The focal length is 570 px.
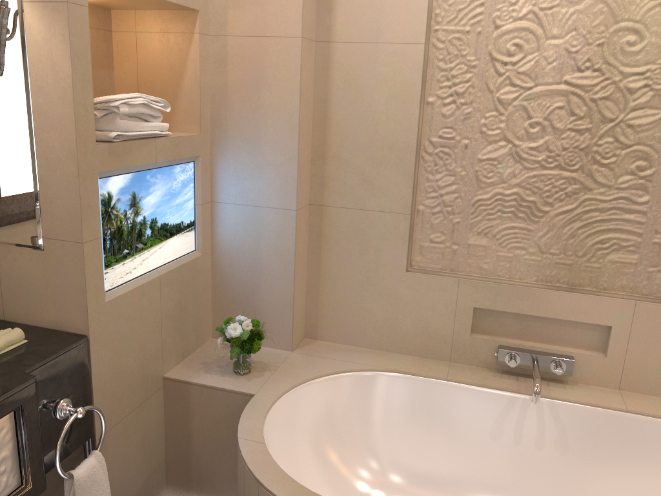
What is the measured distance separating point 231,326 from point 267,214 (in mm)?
471

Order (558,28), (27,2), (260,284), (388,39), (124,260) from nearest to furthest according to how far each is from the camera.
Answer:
(27,2) → (124,260) → (558,28) → (388,39) → (260,284)

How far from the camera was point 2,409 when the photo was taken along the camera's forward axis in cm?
135

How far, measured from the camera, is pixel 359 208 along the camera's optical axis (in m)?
2.32

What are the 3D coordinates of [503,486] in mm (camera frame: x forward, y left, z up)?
(2110, -637, -879)

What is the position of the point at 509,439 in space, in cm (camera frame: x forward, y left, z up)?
(214, -67, -71)

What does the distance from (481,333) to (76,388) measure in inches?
59.7

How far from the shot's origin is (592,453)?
2.06 metres

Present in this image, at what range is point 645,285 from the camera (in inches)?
82.9

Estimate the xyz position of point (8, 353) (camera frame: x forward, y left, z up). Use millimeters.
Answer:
(1561, 879, -288)

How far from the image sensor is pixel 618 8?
1.93 meters

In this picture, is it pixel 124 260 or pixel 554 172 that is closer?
pixel 124 260

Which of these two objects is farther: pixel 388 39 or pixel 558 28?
pixel 388 39

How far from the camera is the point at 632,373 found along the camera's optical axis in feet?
7.11

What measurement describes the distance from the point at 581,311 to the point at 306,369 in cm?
107

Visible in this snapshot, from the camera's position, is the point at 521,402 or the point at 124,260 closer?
the point at 124,260

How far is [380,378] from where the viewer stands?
2272 millimetres

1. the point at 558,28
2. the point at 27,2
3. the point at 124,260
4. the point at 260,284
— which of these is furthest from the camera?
the point at 260,284

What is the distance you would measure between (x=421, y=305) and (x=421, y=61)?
0.95 m

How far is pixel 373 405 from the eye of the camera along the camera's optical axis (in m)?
2.26

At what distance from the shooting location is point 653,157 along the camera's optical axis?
200cm

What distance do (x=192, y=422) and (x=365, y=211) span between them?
3.45 feet

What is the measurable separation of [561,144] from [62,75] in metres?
1.65
